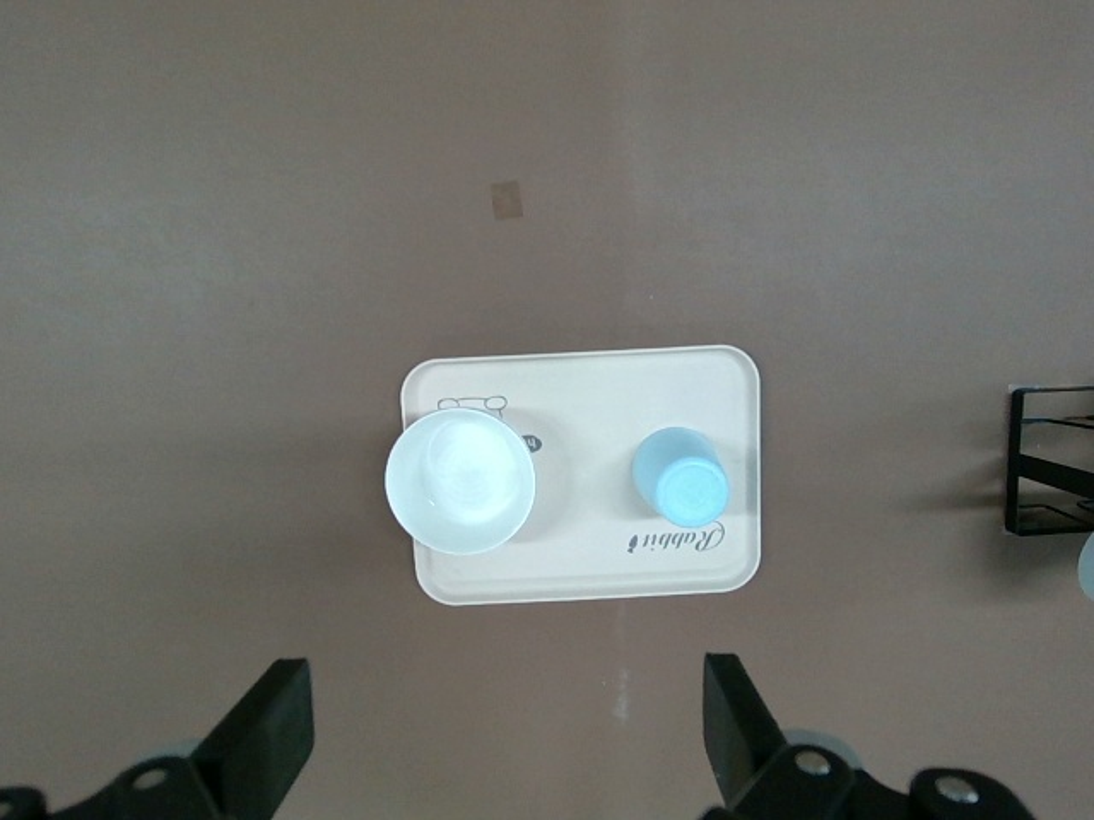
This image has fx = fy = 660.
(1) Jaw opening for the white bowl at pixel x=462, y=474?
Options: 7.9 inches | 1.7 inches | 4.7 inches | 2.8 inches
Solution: 4.7 inches
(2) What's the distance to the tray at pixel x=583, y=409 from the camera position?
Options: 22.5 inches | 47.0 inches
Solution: 22.5 inches
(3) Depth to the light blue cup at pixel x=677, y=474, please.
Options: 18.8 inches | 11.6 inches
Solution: 18.8 inches
